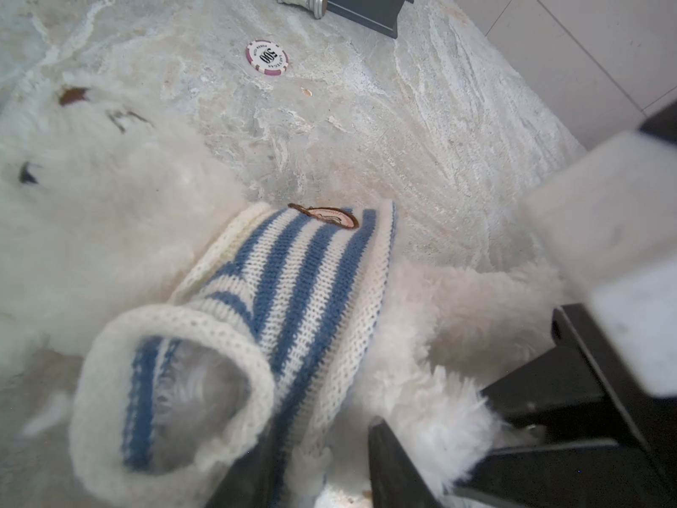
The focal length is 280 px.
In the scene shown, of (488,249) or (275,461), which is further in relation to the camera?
(488,249)

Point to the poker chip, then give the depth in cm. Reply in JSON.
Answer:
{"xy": [266, 57], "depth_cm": 27.9}

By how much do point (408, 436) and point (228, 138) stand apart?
0.763 feet

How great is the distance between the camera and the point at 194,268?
10.3 centimetres

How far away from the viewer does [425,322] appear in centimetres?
12.0

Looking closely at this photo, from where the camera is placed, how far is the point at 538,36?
0.47 m

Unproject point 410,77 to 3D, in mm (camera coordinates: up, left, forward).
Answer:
(193, -83, 352)

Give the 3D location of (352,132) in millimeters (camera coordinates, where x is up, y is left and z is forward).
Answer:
(109, -12, 285)

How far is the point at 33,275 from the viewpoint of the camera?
0.330 ft

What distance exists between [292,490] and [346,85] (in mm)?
324

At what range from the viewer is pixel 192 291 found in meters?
0.10

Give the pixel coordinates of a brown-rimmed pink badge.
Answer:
[329,216]

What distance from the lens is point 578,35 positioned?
438mm

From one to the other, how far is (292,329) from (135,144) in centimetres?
9.1

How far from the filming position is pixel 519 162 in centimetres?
36.4

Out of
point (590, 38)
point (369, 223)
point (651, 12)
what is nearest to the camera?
point (369, 223)

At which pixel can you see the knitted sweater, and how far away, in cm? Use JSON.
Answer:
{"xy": [294, 282], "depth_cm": 10.4}

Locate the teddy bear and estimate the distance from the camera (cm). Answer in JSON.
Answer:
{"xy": [39, 246], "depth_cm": 10.0}

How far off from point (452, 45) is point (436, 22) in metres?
0.04

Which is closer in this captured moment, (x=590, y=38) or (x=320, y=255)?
(x=320, y=255)

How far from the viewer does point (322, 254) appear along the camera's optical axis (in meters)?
0.11
